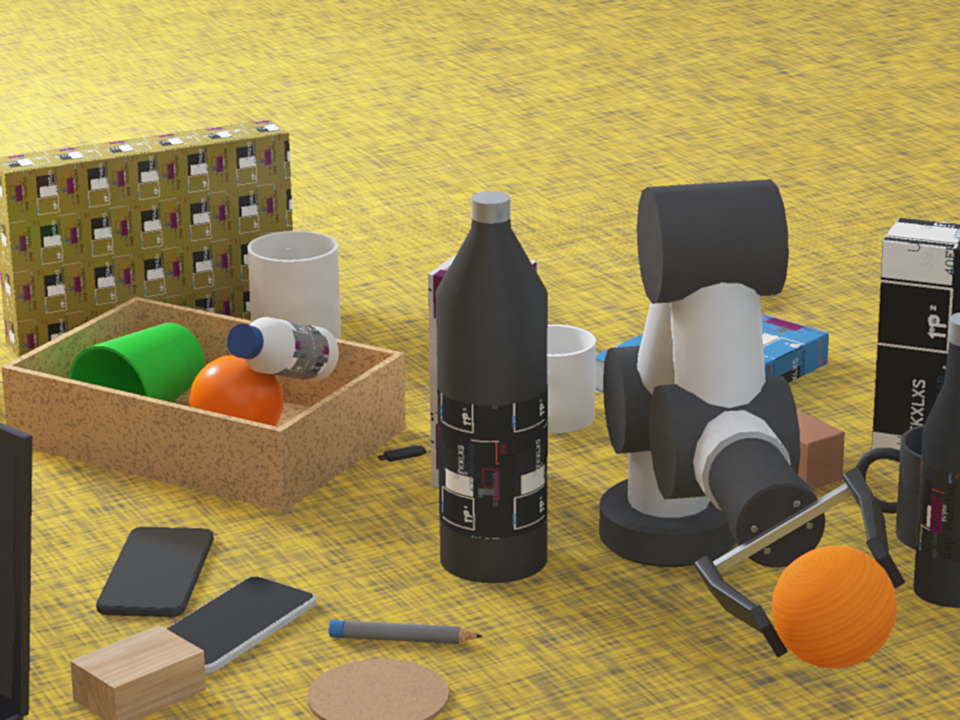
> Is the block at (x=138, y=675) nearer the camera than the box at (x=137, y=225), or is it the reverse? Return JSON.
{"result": "block"}
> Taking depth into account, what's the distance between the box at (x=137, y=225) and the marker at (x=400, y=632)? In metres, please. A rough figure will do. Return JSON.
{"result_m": 0.7}
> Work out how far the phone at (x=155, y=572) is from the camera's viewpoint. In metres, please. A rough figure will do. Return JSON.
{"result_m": 2.1}
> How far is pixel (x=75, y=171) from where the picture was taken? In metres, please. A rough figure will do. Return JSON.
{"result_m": 2.5}
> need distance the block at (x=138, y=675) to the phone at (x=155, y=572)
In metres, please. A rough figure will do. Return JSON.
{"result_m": 0.2}
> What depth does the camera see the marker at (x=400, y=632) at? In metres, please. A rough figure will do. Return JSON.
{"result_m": 2.0}
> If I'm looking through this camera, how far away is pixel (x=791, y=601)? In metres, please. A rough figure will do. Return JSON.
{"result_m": 1.6}
